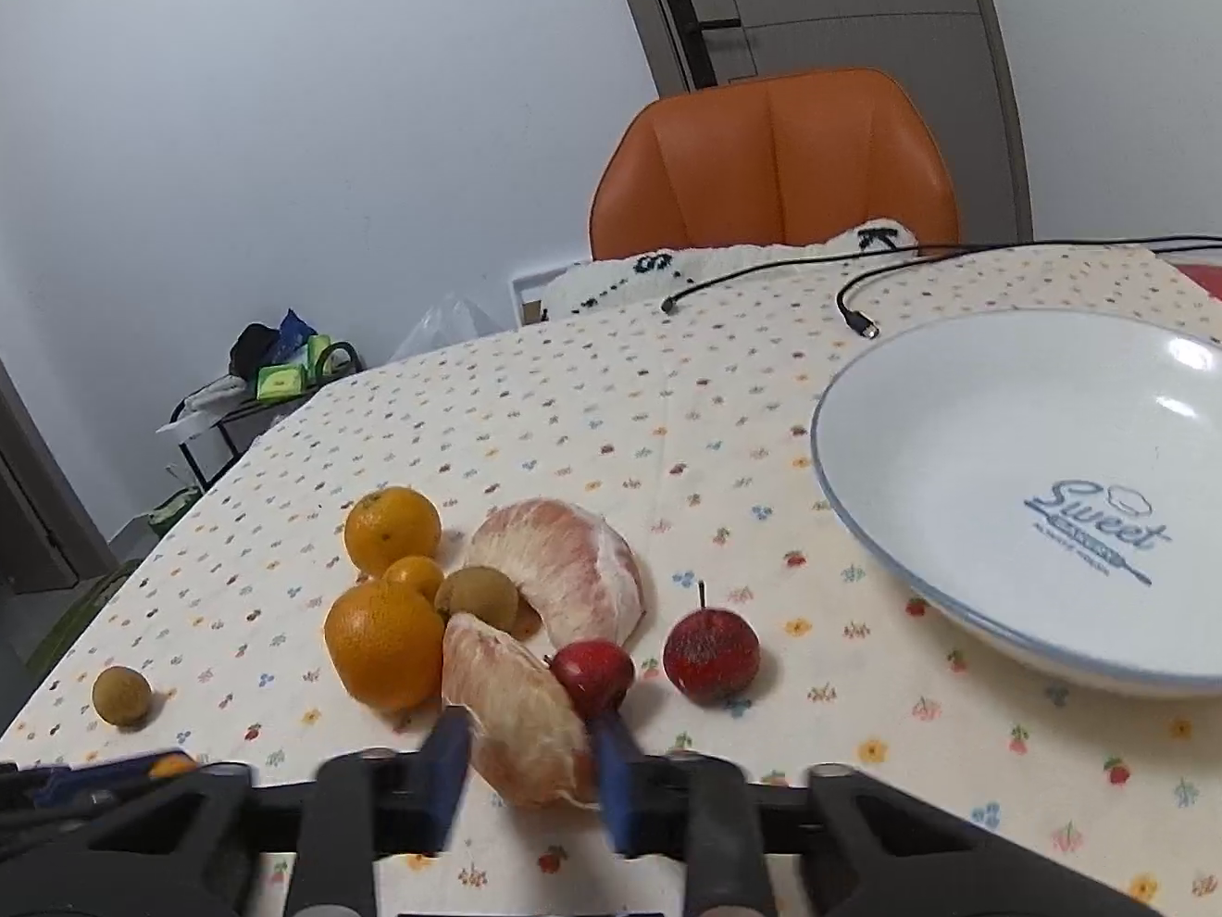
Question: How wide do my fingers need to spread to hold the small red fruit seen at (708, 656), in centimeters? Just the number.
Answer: 2.5

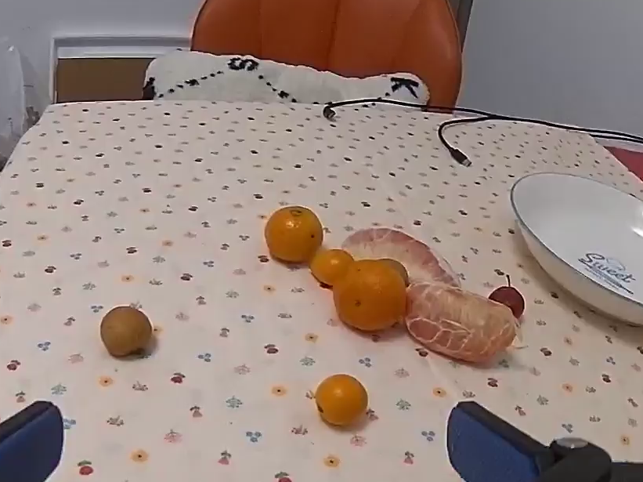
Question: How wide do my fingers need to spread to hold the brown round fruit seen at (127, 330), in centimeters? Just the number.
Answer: 2.8

